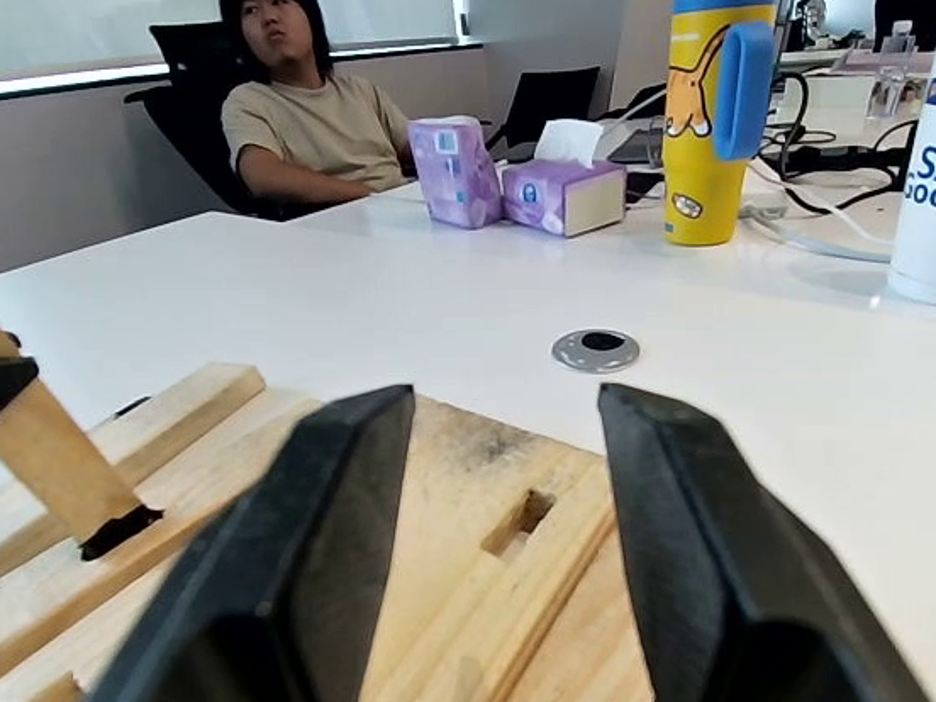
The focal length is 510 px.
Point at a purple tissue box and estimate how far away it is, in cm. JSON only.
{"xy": [557, 197], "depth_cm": 55.9}
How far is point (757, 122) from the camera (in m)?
0.402
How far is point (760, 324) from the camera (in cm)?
36.3
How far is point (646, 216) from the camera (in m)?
0.620
